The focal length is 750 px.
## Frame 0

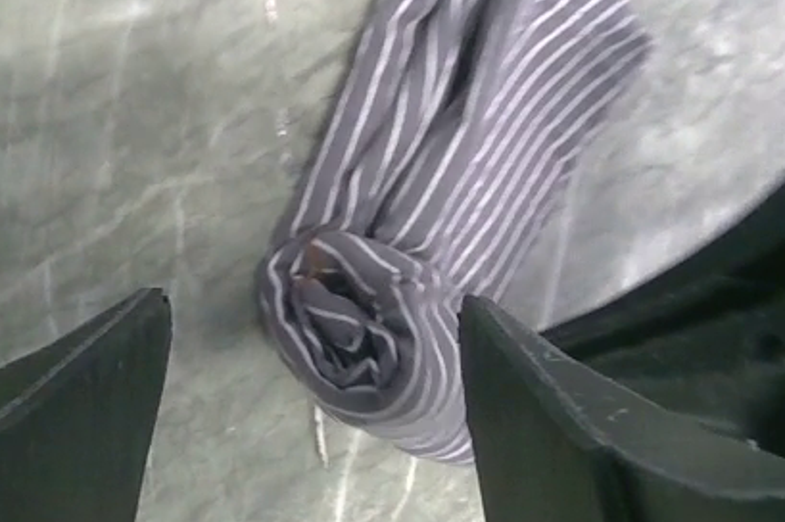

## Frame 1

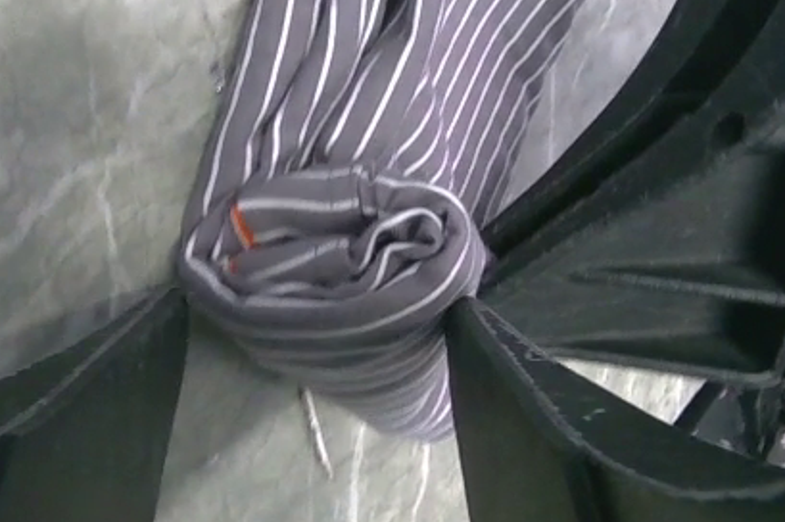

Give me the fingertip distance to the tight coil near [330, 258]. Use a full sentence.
The gap between the jaw tips and the tight coil near [330, 258] is about 0.011 m.

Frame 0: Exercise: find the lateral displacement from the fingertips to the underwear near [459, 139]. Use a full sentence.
Seen from the wrist camera, the underwear near [459, 139] is offset from the fingertips by 0.040 m right.

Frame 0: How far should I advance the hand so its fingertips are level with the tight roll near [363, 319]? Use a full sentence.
The axial distance from the jaws to the tight roll near [363, 319] is 0.020 m.

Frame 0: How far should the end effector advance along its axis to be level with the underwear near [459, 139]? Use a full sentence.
The underwear near [459, 139] lies ahead of the gripper tips, along the gripper axis, by 0.084 m.

